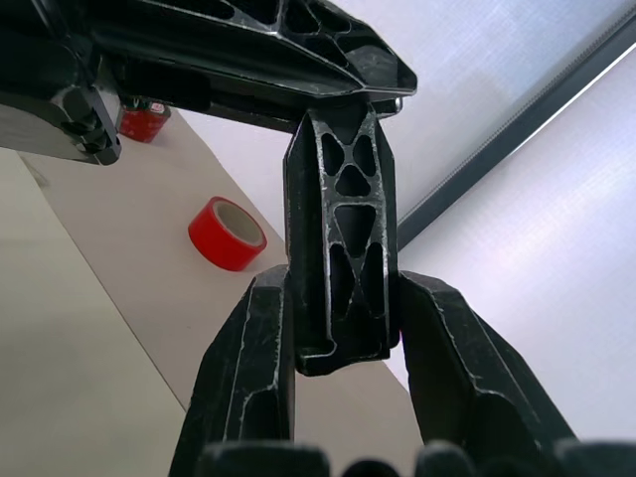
Compute the depth of the spot at pixel x=276, y=110 in camera coordinates. I need it in centimetres. Number only.
10.0
From the camera, how far is the spot at pixel x=366, y=310? I need it in centimetres. Number only.
9.3
23 centimetres — is the spot at pixel x=46, y=210 closer than that to the camera?
no
Which has more distance from the camera: the spot at pixel x=473, y=183 or the spot at pixel x=367, y=207?
spot at pixel x=473, y=183
How far away does the spot at pixel x=369, y=250 sit from the point where this was shot? I need it in centimetres. Number only.
9.4
